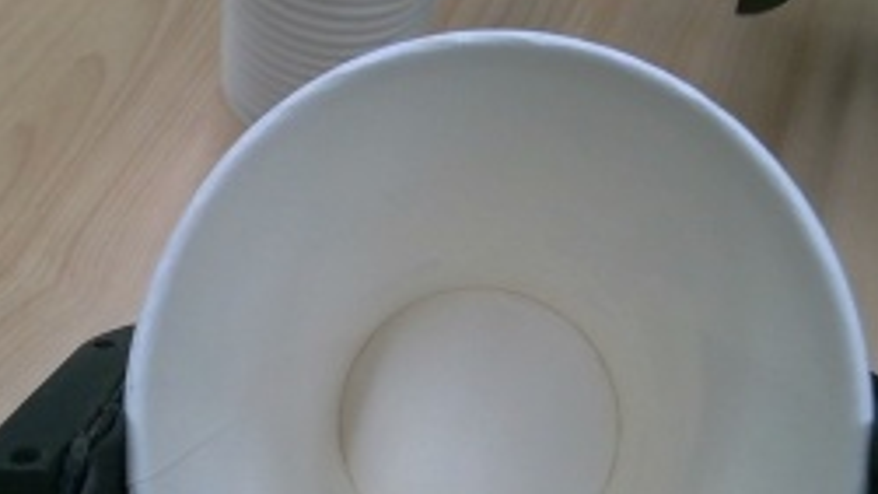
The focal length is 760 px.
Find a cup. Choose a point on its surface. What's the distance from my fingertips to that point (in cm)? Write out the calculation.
Where the fingertips would meet: at (431, 407), depth ≈ 11.4 cm
Cup: at (501, 411), depth ≈ 11.7 cm
Forward = object depth − fingertip depth = 11.7 − 11.4 = 0.3 cm
Right of the fingertips ≈ 1.1 cm
Down from the fingertips ≈ 0.1 cm
Straight-line distance = √(forward² + right² + down²) = √(0.3² + 1.1² + 0.1²) = 1.1 cm
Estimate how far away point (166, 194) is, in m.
0.273
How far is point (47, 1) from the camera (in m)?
0.303
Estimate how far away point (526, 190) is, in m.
0.094
